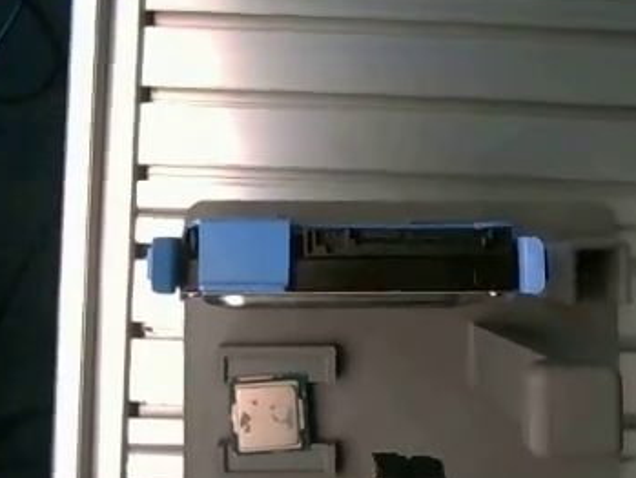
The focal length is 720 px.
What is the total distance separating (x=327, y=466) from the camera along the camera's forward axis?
0.349 m

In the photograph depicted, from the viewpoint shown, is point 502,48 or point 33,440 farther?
point 33,440

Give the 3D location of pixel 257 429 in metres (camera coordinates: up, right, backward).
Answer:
(-0.090, -0.028, -0.347)

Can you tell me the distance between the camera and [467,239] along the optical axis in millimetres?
212

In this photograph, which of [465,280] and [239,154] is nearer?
[465,280]

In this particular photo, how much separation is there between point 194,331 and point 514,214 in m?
0.171

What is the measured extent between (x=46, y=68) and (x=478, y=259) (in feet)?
3.773

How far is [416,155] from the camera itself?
0.367m

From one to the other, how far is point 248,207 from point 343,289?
0.530ft

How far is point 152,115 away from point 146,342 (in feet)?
0.375

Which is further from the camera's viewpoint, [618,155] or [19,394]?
[19,394]

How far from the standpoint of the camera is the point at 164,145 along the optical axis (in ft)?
1.214

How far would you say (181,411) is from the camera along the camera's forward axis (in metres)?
0.372

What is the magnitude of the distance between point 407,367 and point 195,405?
4.16 inches

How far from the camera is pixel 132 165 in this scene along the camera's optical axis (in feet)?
1.213

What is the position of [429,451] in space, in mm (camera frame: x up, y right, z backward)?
(-105, 55, -356)

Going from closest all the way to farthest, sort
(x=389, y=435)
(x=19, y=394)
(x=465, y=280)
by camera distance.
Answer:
(x=465, y=280) → (x=389, y=435) → (x=19, y=394)

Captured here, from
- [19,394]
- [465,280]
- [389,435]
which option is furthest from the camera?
[19,394]

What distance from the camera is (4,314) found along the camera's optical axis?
1203mm

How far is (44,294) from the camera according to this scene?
1202mm

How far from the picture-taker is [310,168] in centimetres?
36.9

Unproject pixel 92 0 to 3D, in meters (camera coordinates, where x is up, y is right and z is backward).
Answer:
(0.121, -0.115, -0.369)

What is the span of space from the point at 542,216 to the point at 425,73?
94 mm
